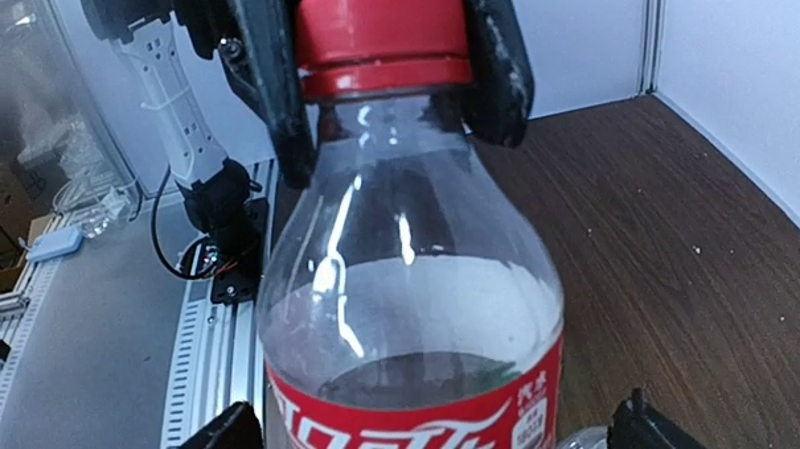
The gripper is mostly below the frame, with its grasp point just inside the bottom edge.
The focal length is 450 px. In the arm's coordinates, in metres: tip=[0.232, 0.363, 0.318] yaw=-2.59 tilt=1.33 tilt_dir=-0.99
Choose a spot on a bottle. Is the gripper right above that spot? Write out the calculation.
Bottle: at (413, 297)
Spot straight below the gripper: (436, 432)
Offset right in the image: about 0.002 m
Offset up in the image: about 0.003 m
Image right, in the arm's axes = (cos(yaw), sin(yaw)) = (cos(-2.59), sin(-2.59)) = (-0.852, -0.524)
Image up, in the arm's axes = (-sin(yaw), cos(yaw)) = (0.524, -0.852)
Move = offset right * image right + offset up * image up = 0.002 * (-0.852, -0.524) + 0.003 * (0.524, -0.852) = (0.000, -0.004) m
Goal = tip + move = (0.232, 0.363) + (0.000, -0.004) = (0.232, 0.359) m
Length of the move = sqrt(0.000^2 + (-0.004)^2) = 0.004 m
Lined up (within 0.02 m)? 0.004 < 0.02, so yes
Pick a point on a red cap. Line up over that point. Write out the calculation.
Red cap: at (377, 33)
Spot straight below the gripper: (436, 432)
Offset right in the image: about 0.001 m
Offset up in the image: about 0.025 m
Image right, in the arm's axes = (cos(yaw), sin(yaw)) = (cos(-2.59), sin(-2.59)) = (-0.852, -0.524)
Image up, in the arm's axes = (-sin(yaw), cos(yaw)) = (0.524, -0.852)
Move = offset right * image right + offset up * image up = 0.001 * (-0.852, -0.524) + 0.025 * (0.524, -0.852) = (0.012, -0.022) m
Goal = tip + move = (0.232, 0.363) + (0.012, -0.022) = (0.244, 0.341) m
Length of the move = sqrt(0.012^2 + (-0.022)^2) = 0.025 m
Lined up before the move (within 0.02 m)? 0.025 >= 0.02, so no
